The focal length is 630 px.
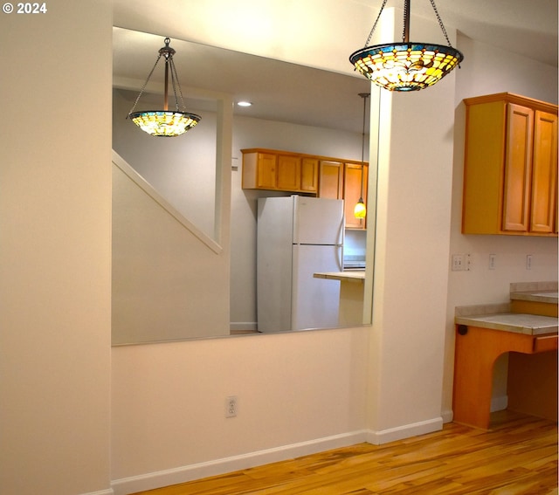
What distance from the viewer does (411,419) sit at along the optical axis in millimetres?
4070

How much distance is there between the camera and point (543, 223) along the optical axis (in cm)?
452

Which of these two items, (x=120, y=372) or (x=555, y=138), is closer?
(x=120, y=372)

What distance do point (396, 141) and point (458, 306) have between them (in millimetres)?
1307

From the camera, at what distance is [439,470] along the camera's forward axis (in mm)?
3514

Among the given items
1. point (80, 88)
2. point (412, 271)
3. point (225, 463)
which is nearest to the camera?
point (80, 88)

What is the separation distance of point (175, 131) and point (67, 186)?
0.63 metres

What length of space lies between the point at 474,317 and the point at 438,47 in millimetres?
2612

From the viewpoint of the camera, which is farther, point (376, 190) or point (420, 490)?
point (376, 190)

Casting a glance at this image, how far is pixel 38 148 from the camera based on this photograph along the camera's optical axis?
104 inches

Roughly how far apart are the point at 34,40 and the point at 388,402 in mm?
2828

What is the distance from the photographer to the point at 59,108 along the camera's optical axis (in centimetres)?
270

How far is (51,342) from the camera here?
2713 mm

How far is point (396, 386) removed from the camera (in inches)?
156

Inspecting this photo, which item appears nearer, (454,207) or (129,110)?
(129,110)

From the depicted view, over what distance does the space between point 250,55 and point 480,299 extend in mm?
2466

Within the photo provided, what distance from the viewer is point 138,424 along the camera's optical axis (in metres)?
3.05

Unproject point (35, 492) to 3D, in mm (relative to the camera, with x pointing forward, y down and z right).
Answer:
(2699, 1057, -1051)

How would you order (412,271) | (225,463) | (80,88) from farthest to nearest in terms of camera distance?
(412,271), (225,463), (80,88)

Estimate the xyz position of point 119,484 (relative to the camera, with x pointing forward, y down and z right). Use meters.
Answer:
(3.00, 1.13, -0.77)

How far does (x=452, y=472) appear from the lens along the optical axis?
11.4 feet

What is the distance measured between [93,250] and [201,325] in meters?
0.71

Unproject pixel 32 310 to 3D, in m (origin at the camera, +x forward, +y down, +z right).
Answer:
(2.67, 0.27, -1.05)
